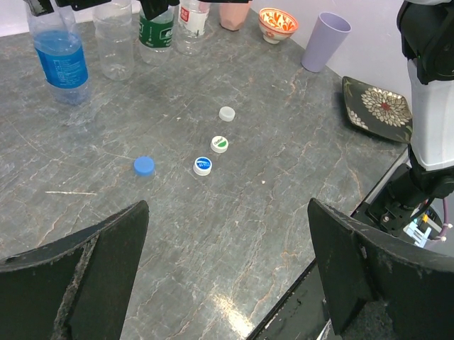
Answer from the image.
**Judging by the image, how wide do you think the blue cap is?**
About 3.2 cm, judging by the image.

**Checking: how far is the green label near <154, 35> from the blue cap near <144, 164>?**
About 27.2 cm apart.

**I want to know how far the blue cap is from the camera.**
Approximately 44.9 cm.

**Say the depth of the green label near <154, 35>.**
It's 54.1 cm away.

